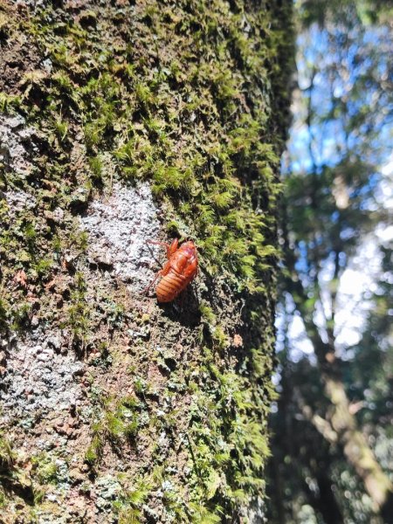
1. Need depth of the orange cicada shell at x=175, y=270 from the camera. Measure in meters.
about 0.285 meters
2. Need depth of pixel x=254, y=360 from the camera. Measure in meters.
about 0.336 meters
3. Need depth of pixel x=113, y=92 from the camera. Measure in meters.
about 0.299 meters
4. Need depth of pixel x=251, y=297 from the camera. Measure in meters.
about 0.340 meters
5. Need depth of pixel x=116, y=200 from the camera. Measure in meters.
about 0.295 meters
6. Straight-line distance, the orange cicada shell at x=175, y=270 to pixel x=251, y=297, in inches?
about 2.6 inches
